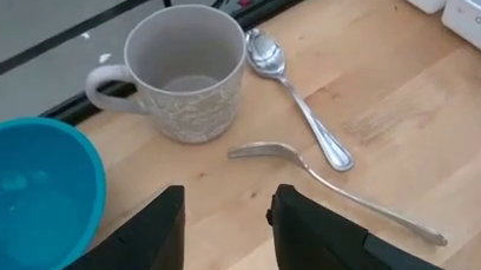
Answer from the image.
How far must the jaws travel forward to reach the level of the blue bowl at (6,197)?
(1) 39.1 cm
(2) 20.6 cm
(2)
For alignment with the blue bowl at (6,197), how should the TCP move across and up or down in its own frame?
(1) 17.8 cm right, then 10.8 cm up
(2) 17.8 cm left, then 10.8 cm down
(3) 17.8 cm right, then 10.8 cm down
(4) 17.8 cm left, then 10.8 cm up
(2)
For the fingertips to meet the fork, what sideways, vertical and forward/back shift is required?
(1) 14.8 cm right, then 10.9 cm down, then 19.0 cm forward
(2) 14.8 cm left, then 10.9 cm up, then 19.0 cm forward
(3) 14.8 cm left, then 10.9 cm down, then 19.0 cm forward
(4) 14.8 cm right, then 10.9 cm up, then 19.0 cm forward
(1)
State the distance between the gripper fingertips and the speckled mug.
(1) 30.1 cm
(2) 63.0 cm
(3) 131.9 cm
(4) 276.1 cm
(1)
